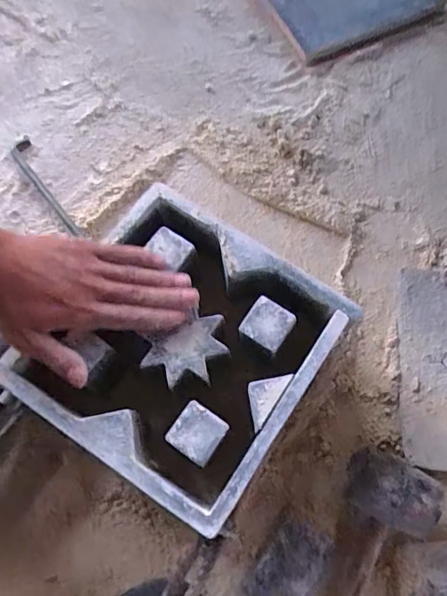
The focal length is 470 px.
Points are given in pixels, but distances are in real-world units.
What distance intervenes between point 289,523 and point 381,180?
43.2 centimetres

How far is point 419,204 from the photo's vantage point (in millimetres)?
598

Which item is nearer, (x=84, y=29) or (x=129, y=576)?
(x=129, y=576)

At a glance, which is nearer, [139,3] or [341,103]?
[341,103]

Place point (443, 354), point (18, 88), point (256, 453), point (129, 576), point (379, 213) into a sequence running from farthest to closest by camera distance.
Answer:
point (18, 88) → point (379, 213) → point (443, 354) → point (129, 576) → point (256, 453)

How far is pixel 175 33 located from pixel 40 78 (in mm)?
216

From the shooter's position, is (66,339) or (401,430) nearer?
(66,339)

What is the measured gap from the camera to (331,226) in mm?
584

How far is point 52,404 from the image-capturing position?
398 mm

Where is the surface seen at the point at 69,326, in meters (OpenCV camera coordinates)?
(-0.125, 0.024, 0.400)

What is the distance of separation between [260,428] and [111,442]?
11.9cm

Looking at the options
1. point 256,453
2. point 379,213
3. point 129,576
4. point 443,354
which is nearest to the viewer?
point 256,453

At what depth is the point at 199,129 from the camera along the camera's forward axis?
63.8 centimetres

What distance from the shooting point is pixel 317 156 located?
2.039ft

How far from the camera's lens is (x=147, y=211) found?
45.7cm

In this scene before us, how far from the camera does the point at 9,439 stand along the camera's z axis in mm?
502

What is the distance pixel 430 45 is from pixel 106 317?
64.2 centimetres

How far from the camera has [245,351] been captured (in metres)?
0.519

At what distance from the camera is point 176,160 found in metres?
0.623

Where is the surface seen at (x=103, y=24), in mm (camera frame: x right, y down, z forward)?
(-170, -392, 682)

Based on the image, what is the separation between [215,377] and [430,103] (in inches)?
19.49

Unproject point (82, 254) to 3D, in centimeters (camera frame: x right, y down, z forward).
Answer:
(-12.0, -3.7, 41.6)

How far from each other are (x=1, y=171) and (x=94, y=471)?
1.249 feet
